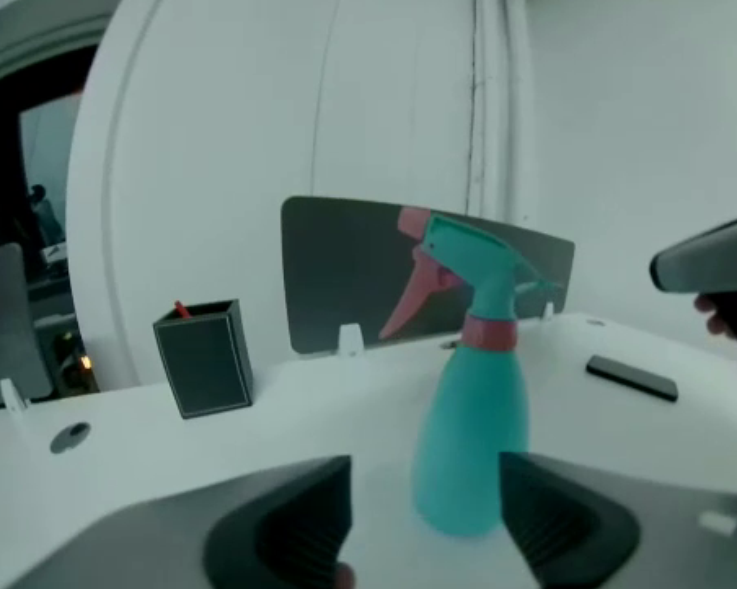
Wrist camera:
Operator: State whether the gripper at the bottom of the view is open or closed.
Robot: The gripper is open, with a wide gap between its two jaws.
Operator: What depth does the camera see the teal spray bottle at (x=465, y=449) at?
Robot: 4.1 inches
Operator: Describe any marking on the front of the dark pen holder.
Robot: The dark front has a thin, light line running along near its edges.
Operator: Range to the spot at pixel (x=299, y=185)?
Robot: 22.2 inches
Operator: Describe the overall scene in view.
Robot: A teal spray bottle with a pink trigger and collar stands on a white table in front of gripper jaws. Behind it are a dark pen holder, a low grey divider panel and a flat dark object, with white walls beyond. Part of another dark and grey device reaches in from the right, and a darker area is visible at the far left.
